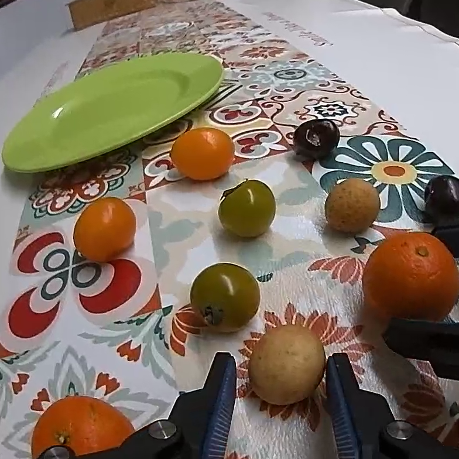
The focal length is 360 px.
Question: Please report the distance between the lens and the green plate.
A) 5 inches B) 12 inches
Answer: B)

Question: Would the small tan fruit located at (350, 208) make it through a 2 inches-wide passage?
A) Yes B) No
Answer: A)

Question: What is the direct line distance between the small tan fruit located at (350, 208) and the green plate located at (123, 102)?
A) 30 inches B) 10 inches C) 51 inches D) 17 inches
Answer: B)

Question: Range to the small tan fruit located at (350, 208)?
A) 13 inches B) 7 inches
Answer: B)

